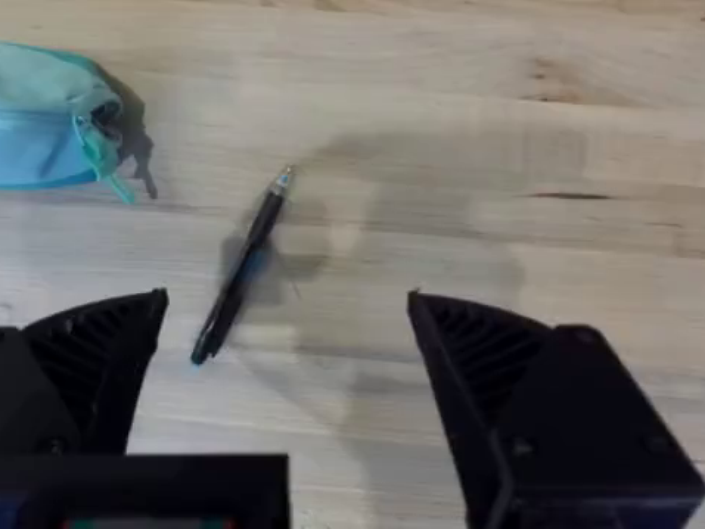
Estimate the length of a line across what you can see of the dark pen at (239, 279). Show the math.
Physical size ≈ 14.8 cm
Opposite edges: (199, 365), (292, 167)
Size in pixels = √((292 − 199)² + (365 − 167)²) = 219 px
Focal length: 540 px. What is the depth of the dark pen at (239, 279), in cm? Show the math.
Depth = focal length × physical size / size in pixels = 540 × 14.8 / 219 = 36.5 cm
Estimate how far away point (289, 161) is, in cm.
35.7
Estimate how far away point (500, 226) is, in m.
0.36
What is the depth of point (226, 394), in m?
0.38
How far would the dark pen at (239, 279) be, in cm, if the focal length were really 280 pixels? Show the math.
Depth = focal length × physical size / size in pixels = 280 × 14.8 / 219 = 18.9 cm
